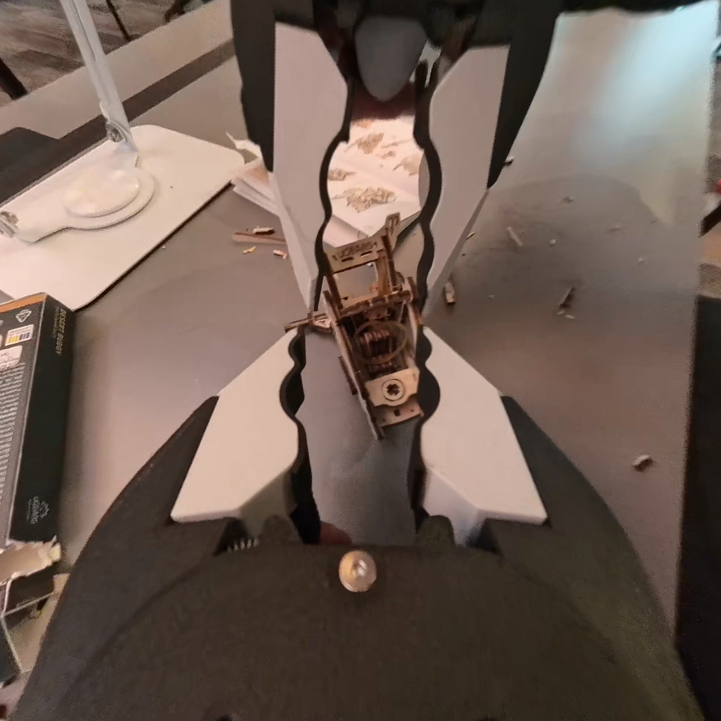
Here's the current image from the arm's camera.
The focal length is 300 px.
For this image, determine the depth of the surface at (169, 376).

Approximately 199 mm

Say the depth of the surface at (570, 431).

Approximately 174 mm

What's the z-distance of the surface at (65, 83) from the camera?

Approximately 403 mm

Range to the surface at (17, 584)?

Approximately 131 mm

what is distance of the surface at (165, 705) to the camera

Approximately 37 mm

Camera-wise, the surface at (623, 139) or the surface at (54, 369), which is closer?

The surface at (54, 369)

how far between the surface at (65, 83) and the surface at (169, 376)

Approximately 507 mm

Find the real distance, not the image one, between the surface at (570, 431) and the surface at (623, 139).

Approximately 323 mm

